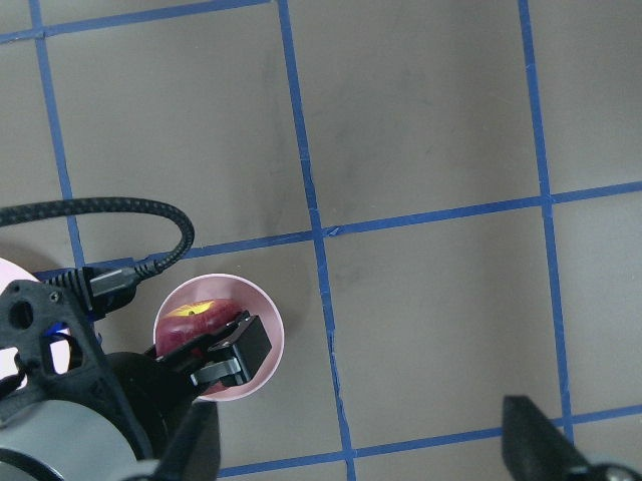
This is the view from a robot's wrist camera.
farther-by the spot at pixel (275, 328) vs the spot at pixel (217, 379)	5.8 in
the spot at pixel (149, 254) camera distance	18.5 in
the spot at pixel (620, 456) camera range	19.5 in
distance from camera to the spot at pixel (74, 256)	18.5 in
sensor-to-spot at pixel (531, 114) distance	18.2 in
the spot at pixel (340, 67) z-depth	17.9 in
